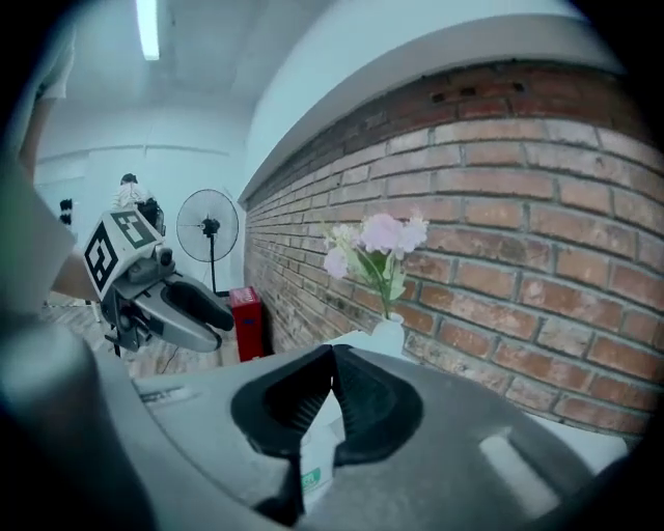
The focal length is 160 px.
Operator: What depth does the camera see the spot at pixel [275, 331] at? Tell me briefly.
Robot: 105.1 centimetres.
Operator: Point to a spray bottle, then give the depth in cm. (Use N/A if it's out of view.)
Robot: N/A
